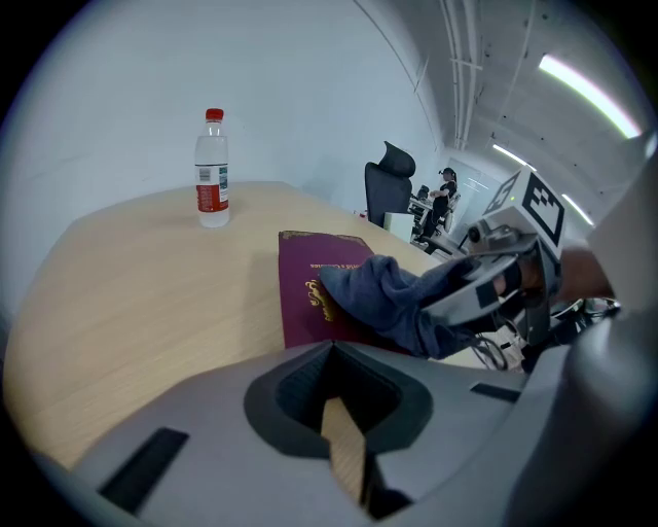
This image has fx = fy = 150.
Input: Point x=404, y=135 and point x=323, y=163: which is further from the camera? Use a full sentence.
Output: Between point x=404, y=135 and point x=323, y=163, the object deeper in the scene is point x=404, y=135.
Input: Quick one: depth of point x=295, y=314? Use a full sentence.
Output: Point x=295, y=314 sits 12.7 cm from the camera.
Input: what is distance of point x=243, y=195 to the camera
Use a full sentence.
Output: Along the camera's viewing axis, point x=243, y=195 is 48.2 cm out.
Input: Point x=328, y=314 and point x=271, y=179: which of them is farther from the lens? Use a full sentence.
Output: Of point x=328, y=314 and point x=271, y=179, the one with the larger depth is point x=271, y=179.
Input: Report the point-to-point distance between point x=328, y=314 and point x=404, y=135. Use a full sentence.
Output: Measured in 3D, the distance from point x=328, y=314 to point x=404, y=135 is 236.4 cm.
